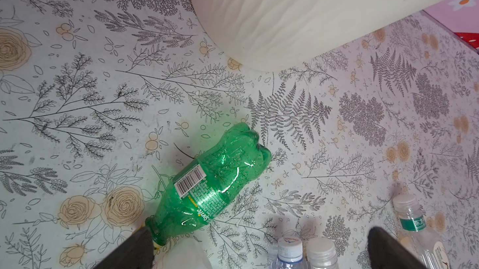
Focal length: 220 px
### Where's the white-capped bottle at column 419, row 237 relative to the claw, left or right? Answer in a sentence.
From the hand's current position, the white-capped bottle at column 419, row 237 is to the right.

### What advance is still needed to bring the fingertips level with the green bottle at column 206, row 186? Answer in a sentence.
Depth-wise, along the approach, the green bottle at column 206, row 186 lies in front of the fingers by 10.8 centimetres.

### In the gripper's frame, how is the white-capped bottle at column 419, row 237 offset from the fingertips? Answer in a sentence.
It's 27.9 centimetres right, 26.9 centimetres down and 19.0 centimetres forward in the gripper's frame.

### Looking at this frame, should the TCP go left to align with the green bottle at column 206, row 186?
yes

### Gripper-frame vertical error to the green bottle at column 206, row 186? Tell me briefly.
Move 7.3 centimetres down.

